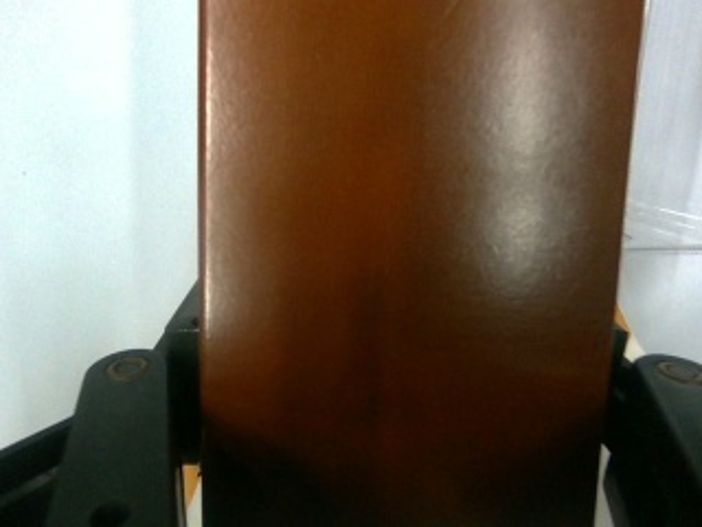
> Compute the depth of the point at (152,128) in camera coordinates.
201 millimeters
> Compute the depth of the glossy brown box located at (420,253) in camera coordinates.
70 millimeters
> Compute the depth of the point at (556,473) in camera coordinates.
75 millimeters
